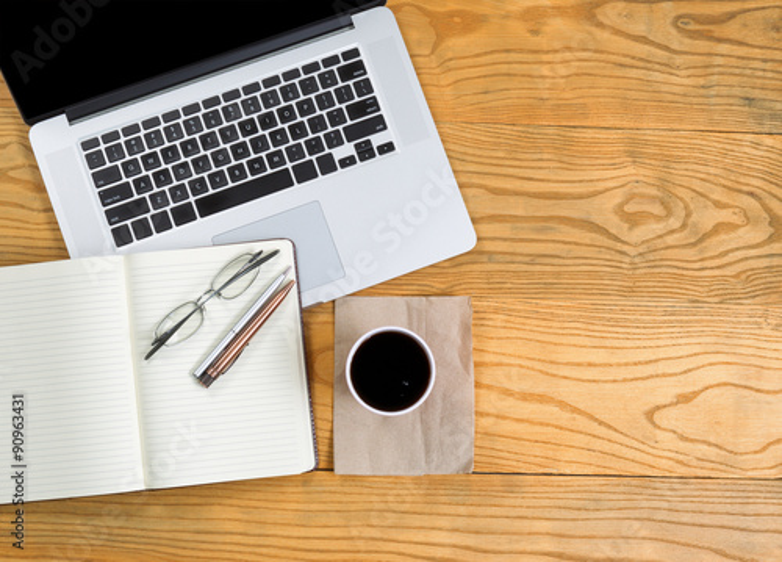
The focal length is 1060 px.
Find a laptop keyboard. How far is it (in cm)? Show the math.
Pixel: (238, 146)
Opposite edges: (97, 193), (376, 99)
Size in the image = √((376 − 97)² + (193 − 99)²) = 294 px
Actual size ≈ 27.3 cm
Distance from the camera = focal length × actual size ÷ size in the image = 1060 × 27.3 ÷ 294 = 98.4 cm
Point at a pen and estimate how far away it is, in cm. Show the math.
Pixel: (241, 324)
Opposite edges: (194, 376), (290, 268)
Size in the image = √((290 − 194)² + (376 − 268)²) = 144 px
Actual size ≈ 13.1 cm
Distance from the camera = focal length × actual size ÷ size in the image = 1060 × 13.1 ÷ 144 = 96.4 cm
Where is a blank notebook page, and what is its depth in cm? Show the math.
Pixel: (238, 398)
Opposite edges: (188, 254), (244, 476)
Size in the image = √((244 − 188)² + (476 − 254)²) = 229 px
Actual size ≈ 20.8 cm
Distance from the camera = focal length × actual size ÷ size in the image = 1060 × 20.8 ÷ 229 = 96.3 cm
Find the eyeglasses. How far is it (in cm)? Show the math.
Pixel: (218, 288)
Opposite edges: (144, 357), (277, 251)
Size in the image = √((277 − 144)² + (357 − 251)²) = 170 px
Actual size ≈ 15.5 cm
Distance from the camera = focal length × actual size ÷ size in the image = 1060 × 15.5 ÷ 170 = 96.6 cm
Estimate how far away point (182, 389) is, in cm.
96.1
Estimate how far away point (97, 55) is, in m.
0.96
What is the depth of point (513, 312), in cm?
101.0
